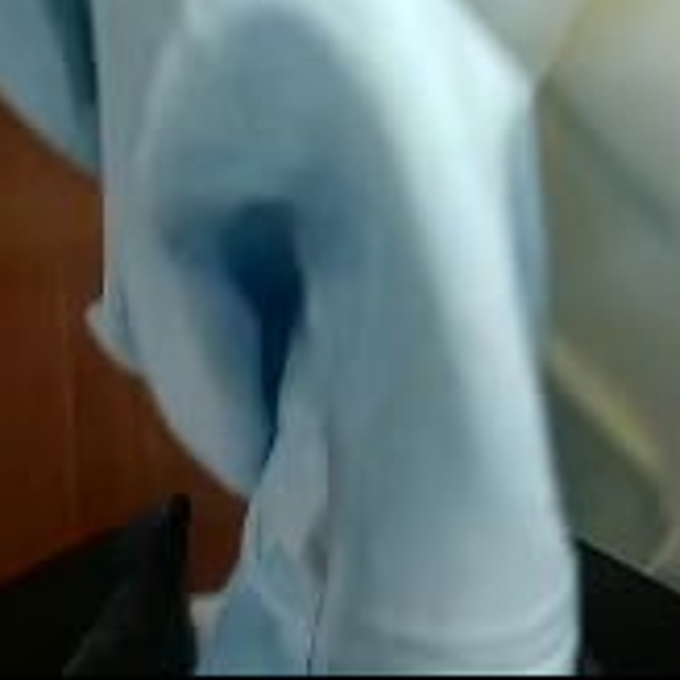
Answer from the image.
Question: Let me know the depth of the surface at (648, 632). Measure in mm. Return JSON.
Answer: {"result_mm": 122}

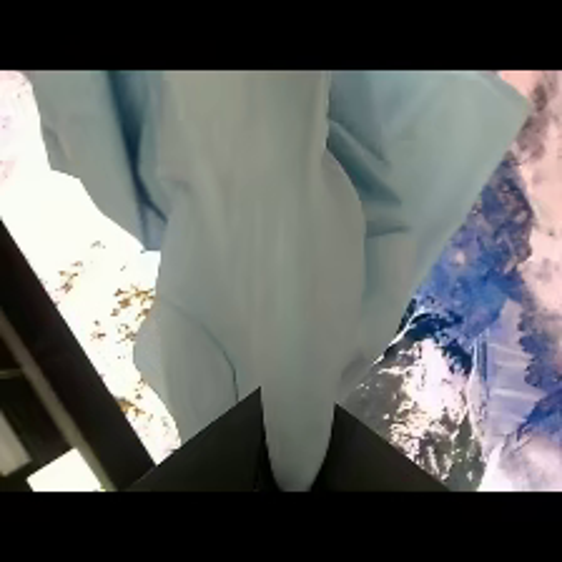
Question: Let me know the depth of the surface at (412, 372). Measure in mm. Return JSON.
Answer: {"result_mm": 525}

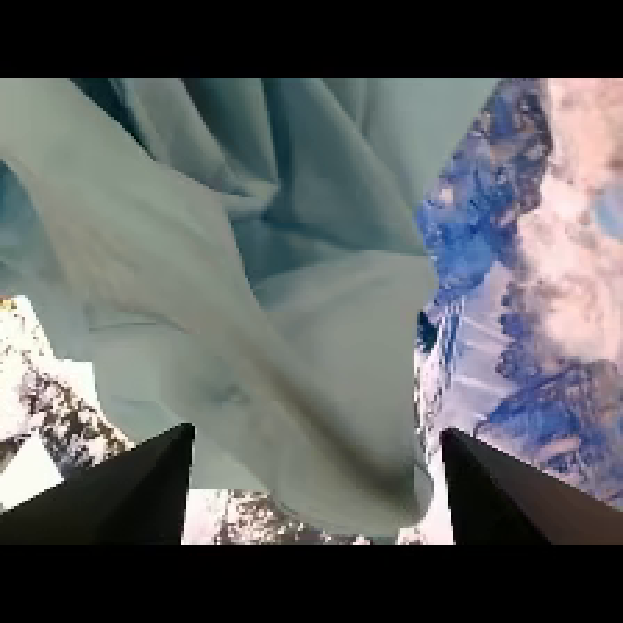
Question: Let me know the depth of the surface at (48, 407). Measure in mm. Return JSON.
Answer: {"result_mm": 408}

